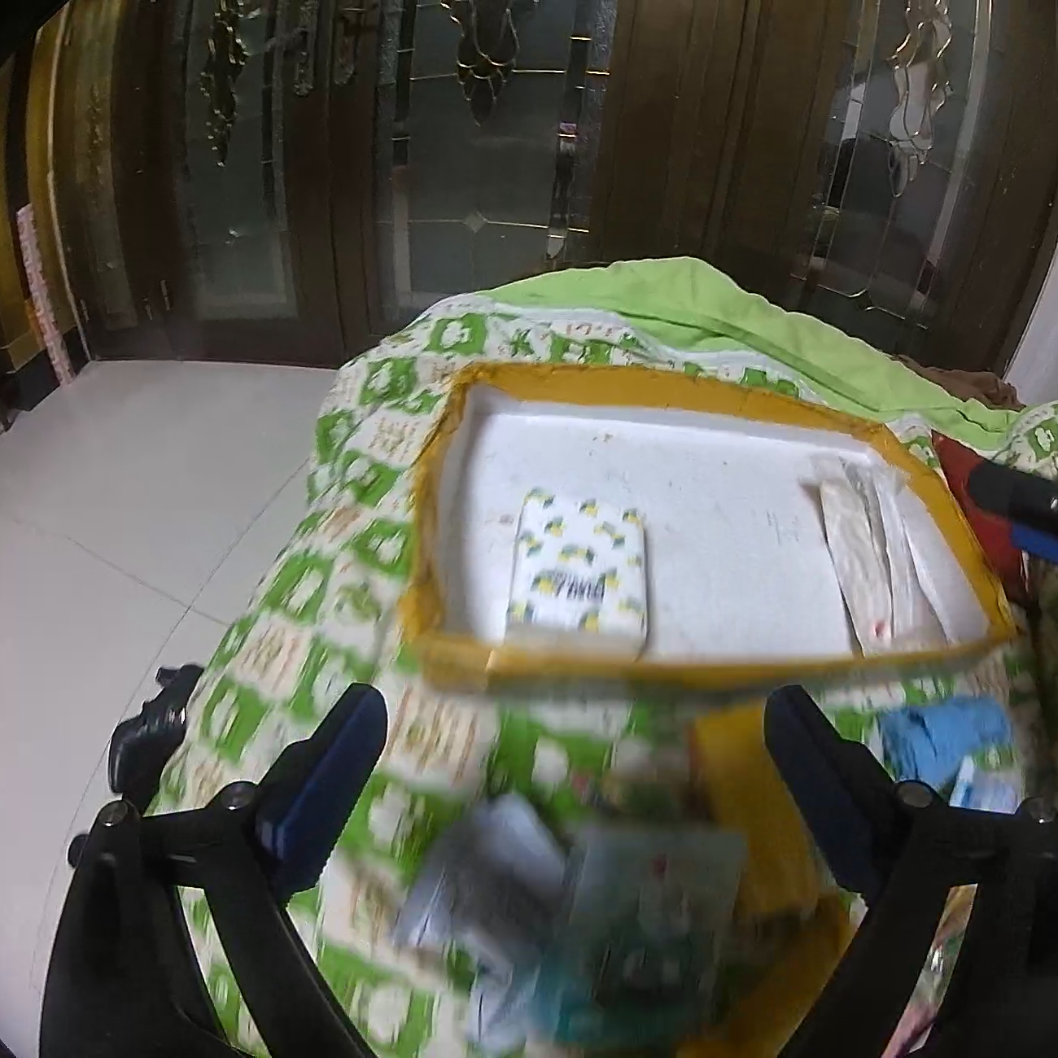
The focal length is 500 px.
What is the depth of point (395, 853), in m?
0.141
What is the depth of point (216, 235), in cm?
95.9
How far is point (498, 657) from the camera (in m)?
0.150
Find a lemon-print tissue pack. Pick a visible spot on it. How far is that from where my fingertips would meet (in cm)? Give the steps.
Where the fingertips would meet: at (576, 678), depth: about 13.1 cm
Lemon-print tissue pack: at (579, 580), depth: about 19.9 cm
Forward = object depth - fingertip depth = 19.9 - 13.1 = 6.8 cm
Right of the fingertips: about 0.1 cm
Down from the fingertips: about -2.2 cm
Straight-line distance = sqrt(forward^2 + right^2 + down^2) = sqrt(6.8^2 + 0.1^2 + (-2.2)^2) = 7.1 cm
